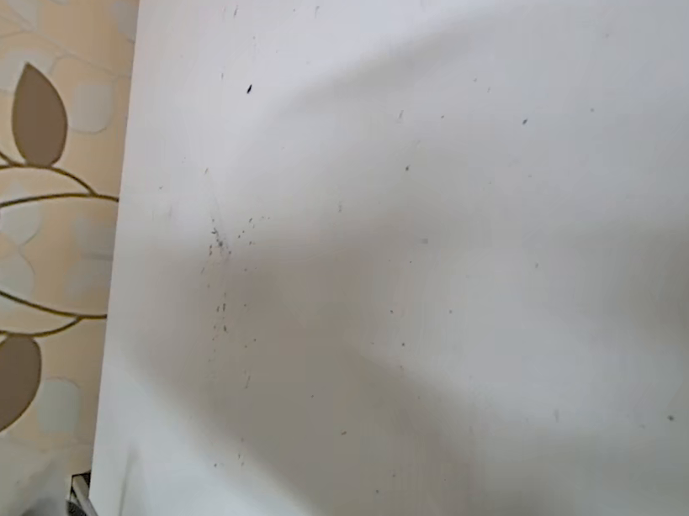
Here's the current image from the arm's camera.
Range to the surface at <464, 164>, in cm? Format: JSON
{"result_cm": 20.2}
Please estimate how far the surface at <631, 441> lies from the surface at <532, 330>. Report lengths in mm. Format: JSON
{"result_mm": 40}
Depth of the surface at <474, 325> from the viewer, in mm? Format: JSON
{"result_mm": 193}
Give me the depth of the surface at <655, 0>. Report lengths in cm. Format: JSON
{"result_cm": 14.7}
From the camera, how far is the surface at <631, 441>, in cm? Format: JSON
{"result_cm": 14.4}
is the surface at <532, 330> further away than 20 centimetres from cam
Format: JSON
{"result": false}
